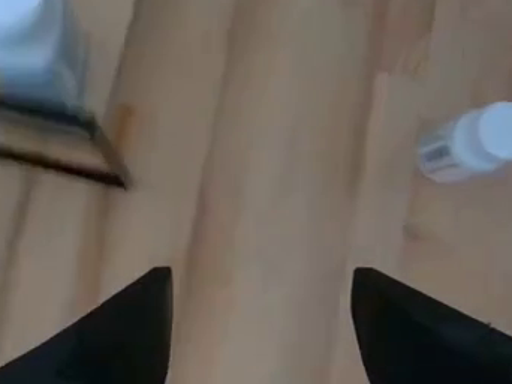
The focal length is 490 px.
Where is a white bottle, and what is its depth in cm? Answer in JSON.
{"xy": [487, 138], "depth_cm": 34.8}
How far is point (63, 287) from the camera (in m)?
0.402
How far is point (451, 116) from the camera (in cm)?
44.7
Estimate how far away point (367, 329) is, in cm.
9.6
